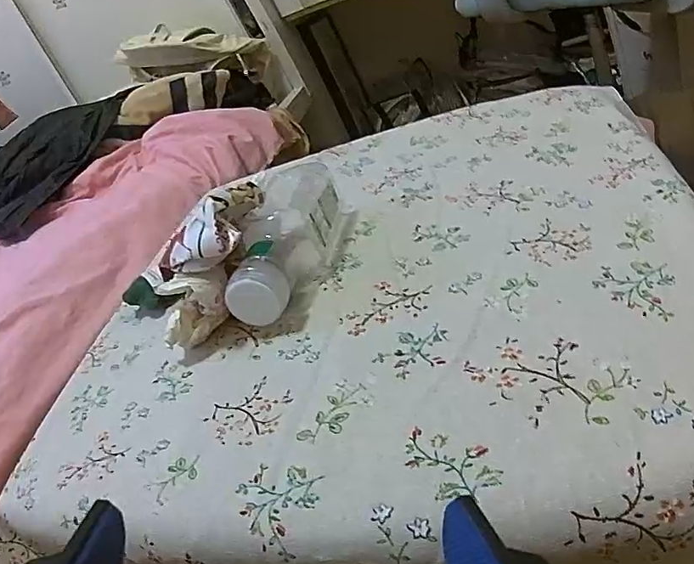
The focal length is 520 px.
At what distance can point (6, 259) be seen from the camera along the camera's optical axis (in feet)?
2.111

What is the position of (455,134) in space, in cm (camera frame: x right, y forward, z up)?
(11.2, 51.3, 15.2)

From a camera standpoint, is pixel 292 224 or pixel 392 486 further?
pixel 292 224

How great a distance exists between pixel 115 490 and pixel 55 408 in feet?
0.494

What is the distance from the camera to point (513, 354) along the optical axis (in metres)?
0.242

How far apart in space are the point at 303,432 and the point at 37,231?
0.687 meters

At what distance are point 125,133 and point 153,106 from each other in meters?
0.074

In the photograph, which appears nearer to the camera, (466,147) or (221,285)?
(221,285)

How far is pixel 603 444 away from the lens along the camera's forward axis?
17.9 centimetres

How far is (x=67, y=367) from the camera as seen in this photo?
0.411 meters

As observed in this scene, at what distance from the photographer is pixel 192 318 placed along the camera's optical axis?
34.1 cm

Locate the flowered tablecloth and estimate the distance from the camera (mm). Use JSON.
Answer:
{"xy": [496, 358], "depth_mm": 244}

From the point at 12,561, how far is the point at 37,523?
0.198 feet

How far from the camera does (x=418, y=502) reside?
191 millimetres

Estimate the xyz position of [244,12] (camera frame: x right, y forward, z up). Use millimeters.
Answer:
(-244, 1238, 726)

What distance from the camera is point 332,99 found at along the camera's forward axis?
142.0cm

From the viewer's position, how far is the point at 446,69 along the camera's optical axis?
163.3 cm

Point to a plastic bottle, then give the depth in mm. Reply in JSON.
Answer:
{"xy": [258, 294], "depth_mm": 322}

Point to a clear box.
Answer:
(305,200)

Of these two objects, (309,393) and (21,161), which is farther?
(21,161)
